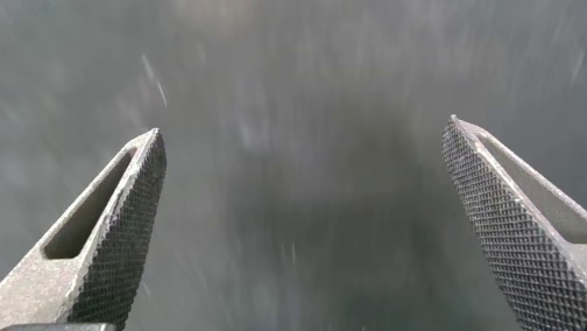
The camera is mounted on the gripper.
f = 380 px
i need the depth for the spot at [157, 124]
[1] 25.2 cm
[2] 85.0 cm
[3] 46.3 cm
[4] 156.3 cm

1

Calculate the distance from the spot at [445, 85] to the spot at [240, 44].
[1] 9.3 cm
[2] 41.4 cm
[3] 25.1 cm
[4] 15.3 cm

4

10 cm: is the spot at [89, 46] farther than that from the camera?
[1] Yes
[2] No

1

